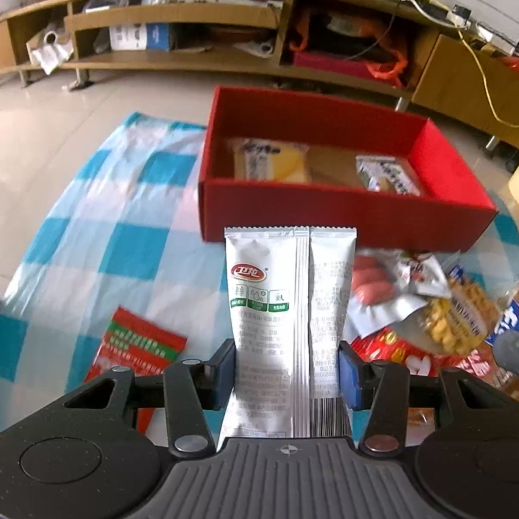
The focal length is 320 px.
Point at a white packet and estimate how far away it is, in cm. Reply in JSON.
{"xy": [266, 261], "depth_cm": 16.0}
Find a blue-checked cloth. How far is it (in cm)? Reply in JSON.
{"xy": [120, 240], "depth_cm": 26.4}
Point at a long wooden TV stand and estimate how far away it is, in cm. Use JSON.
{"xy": [441, 76], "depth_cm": 69.6}
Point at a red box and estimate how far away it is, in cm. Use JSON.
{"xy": [456, 210], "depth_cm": 26.6}
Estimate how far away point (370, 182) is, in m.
0.346
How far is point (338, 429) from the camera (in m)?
0.127
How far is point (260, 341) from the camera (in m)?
0.143
